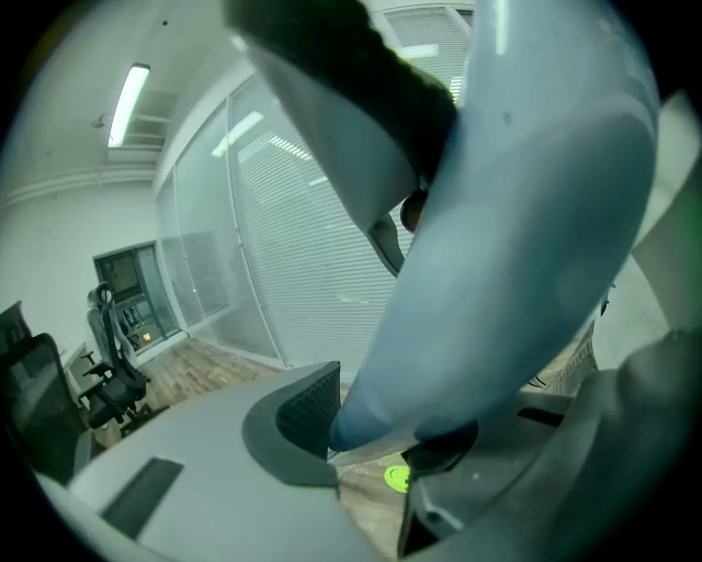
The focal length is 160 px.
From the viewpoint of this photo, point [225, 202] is 41.5 in away.
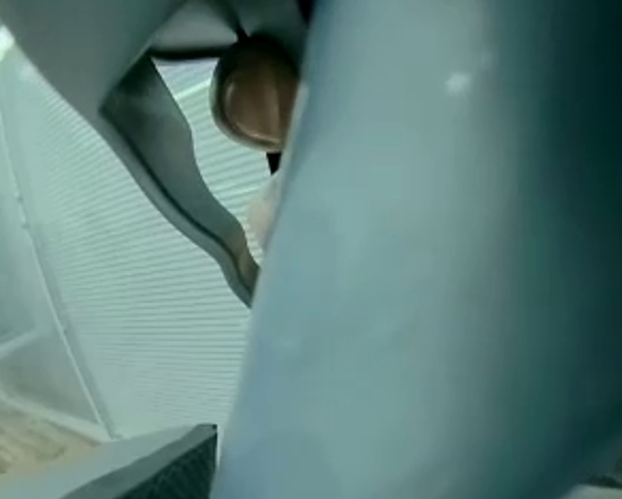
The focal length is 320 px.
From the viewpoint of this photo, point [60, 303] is 44.1 in away.
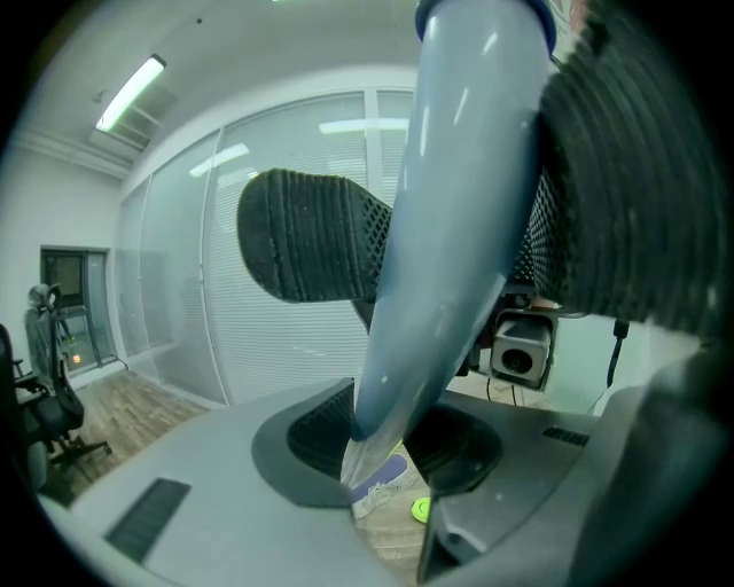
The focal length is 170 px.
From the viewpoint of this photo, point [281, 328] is 40.3 in away.
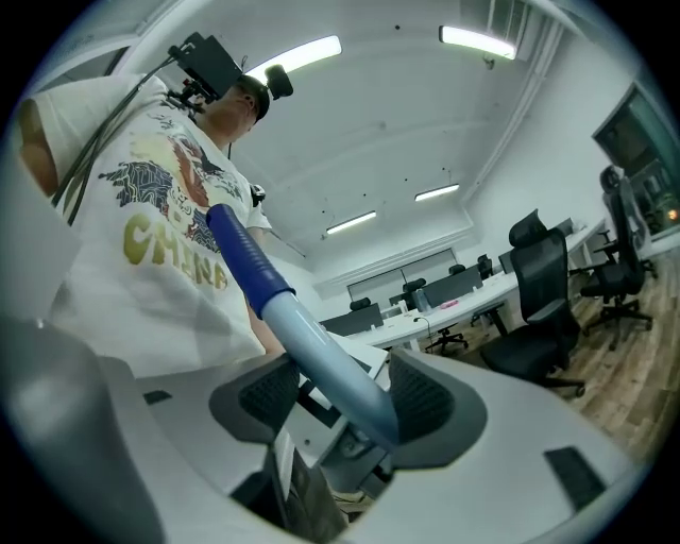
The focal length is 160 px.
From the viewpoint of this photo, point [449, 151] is 117.1 in away.
